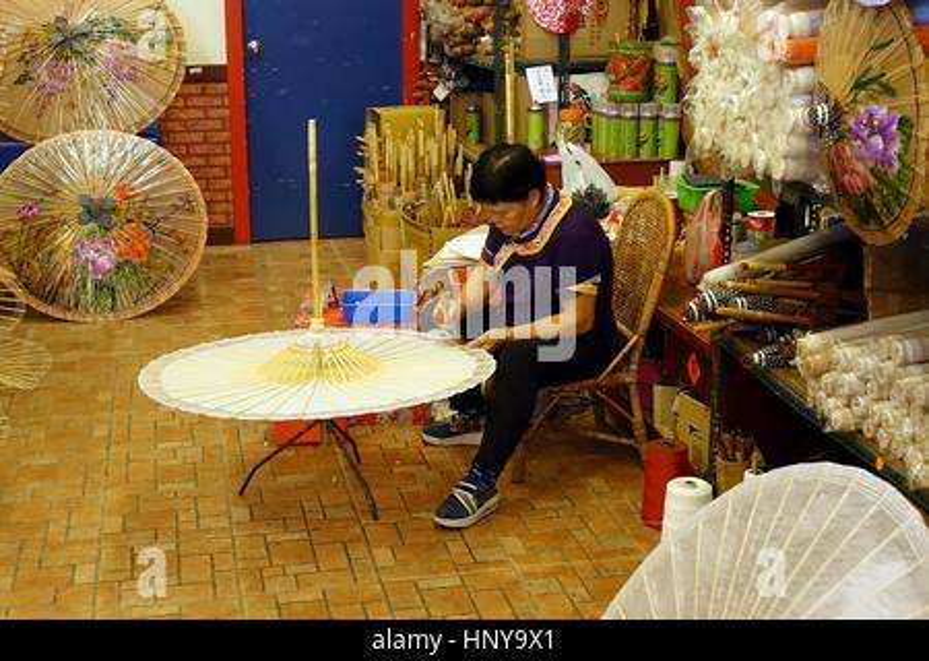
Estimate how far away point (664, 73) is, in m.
5.95
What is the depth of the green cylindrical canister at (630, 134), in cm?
600.4
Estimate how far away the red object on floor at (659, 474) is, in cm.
425.0
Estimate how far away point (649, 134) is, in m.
6.00
